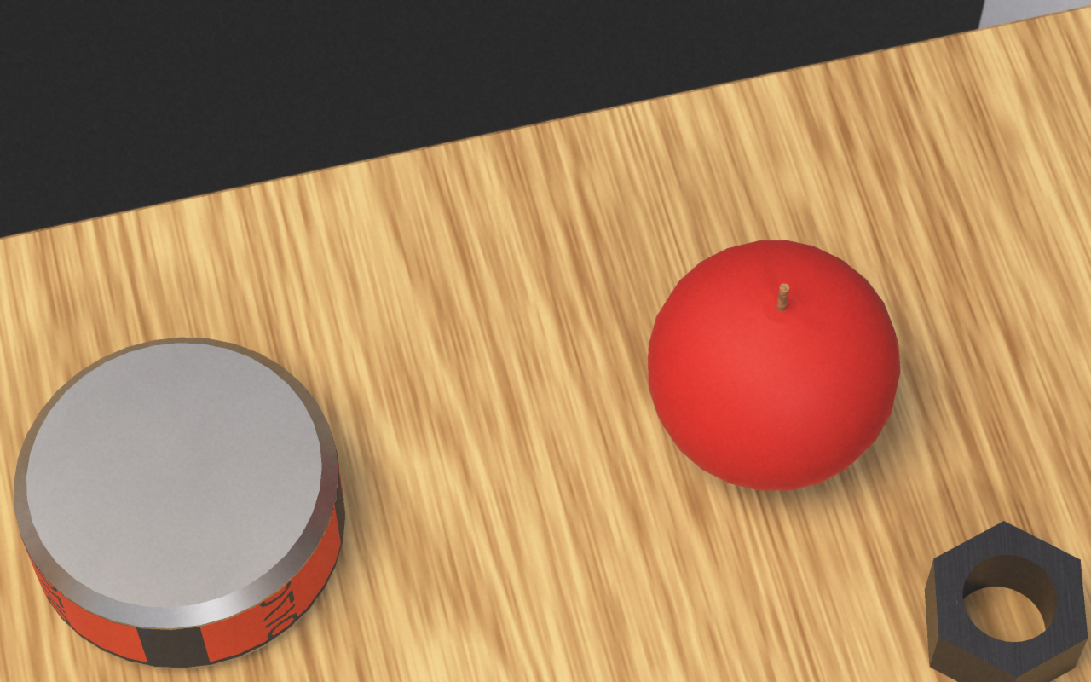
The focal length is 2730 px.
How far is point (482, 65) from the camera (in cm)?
121.5
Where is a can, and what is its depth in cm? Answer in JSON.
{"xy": [181, 502], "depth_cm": 70.8}
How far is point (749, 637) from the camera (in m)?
0.727
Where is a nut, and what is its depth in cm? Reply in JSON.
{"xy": [1019, 573], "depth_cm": 72.4}
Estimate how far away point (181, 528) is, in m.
0.705
